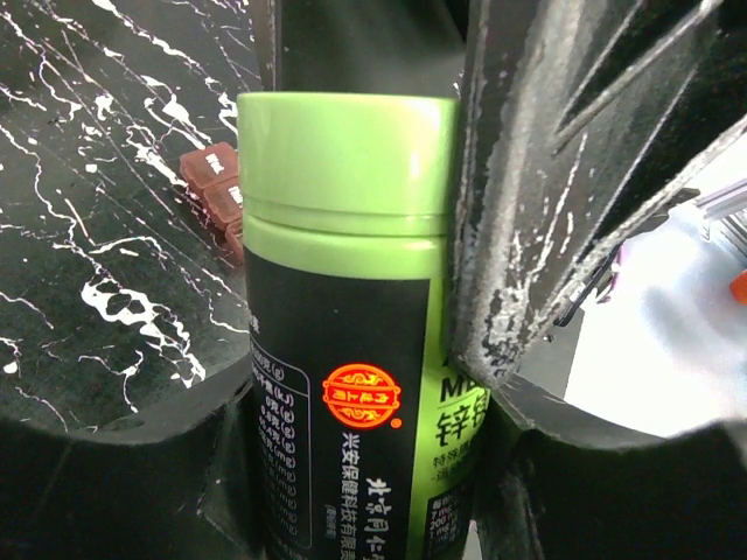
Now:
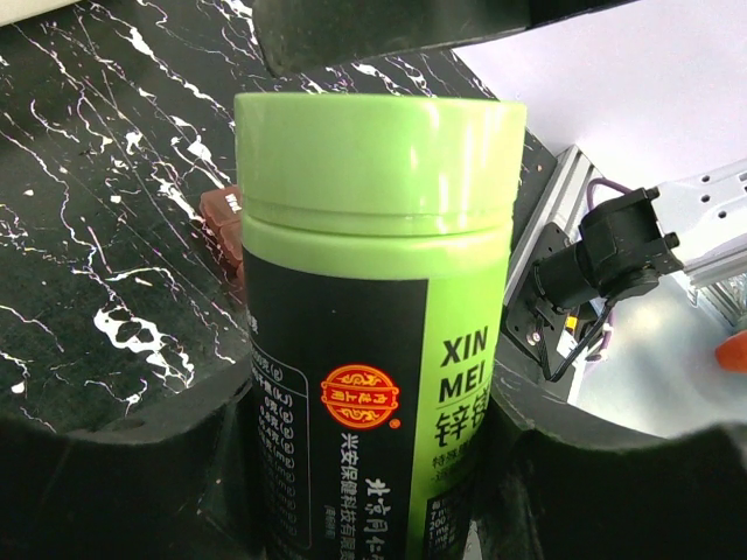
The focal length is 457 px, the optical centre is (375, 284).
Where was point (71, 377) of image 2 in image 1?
[64, 353]
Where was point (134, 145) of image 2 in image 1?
[105, 109]
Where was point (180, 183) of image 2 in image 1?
[158, 147]
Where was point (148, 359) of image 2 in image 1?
[142, 331]
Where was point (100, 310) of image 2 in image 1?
[87, 284]
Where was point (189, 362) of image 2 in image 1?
[184, 330]
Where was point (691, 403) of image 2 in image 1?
[705, 339]
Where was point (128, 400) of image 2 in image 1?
[125, 373]
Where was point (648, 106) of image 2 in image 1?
hidden
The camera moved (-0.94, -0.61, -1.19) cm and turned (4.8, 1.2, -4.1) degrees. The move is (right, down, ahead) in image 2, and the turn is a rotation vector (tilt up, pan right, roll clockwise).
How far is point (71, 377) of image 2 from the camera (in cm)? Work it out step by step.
Same point in image 1: (64, 353)
Lens distortion: small
Corrected for the turn = (64, 353) rotated by (-4.8, -1.2, 4.1) degrees = (39, 370)
Disparity in x = 39 - 71 = -32 px
Pixels from centre = 39 - 375 = -336 px
Depth = (focal length * move right - pixels from centre * move ahead) / disparity = (457 * (-0.94) - (-336) * (-1.19)) / (-32) = (-429.58 - 399.84) / (-32) = -829.42 / (-32) = 25.9 cm
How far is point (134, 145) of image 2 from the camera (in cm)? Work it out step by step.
Same point in image 1: (105, 109)
Lens distortion: small
Corrected for the turn = (105, 109) rotated by (-4.8, -1.2, 4.1) degrees = (112, 131)
Disparity in x = 112 - 134 = -22 px
Pixels from centre = 112 - 375 = -263 px
Depth = (focal length * move right - pixels from centre * move ahead) / disparity = (457 * (-0.94) - (-263) * (-1.19)) / (-22) = (-429.58 - 312.97) / (-22) = -742.55 / (-22) = 33.8 cm
